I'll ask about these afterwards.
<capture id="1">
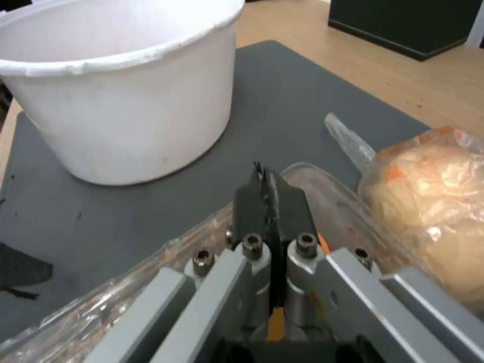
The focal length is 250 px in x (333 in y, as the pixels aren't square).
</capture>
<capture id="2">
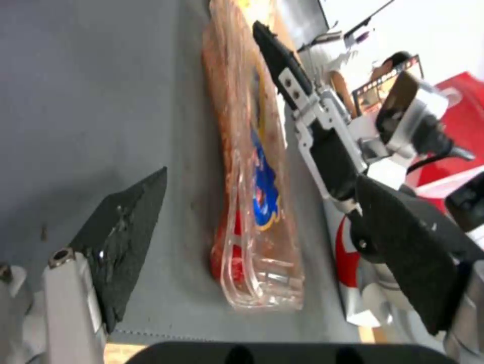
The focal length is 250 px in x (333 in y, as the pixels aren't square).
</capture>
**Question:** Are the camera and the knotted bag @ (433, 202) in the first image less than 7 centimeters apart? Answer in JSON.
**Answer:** {"value": false}

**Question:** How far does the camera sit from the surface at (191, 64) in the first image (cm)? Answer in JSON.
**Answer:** {"value_cm": 18.7}

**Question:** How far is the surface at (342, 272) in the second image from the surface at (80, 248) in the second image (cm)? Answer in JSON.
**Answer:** {"value_cm": 39.6}

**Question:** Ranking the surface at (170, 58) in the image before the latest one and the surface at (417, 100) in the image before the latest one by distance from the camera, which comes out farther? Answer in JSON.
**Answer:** {"value": "surface at (417, 100) in the image before the latest one"}

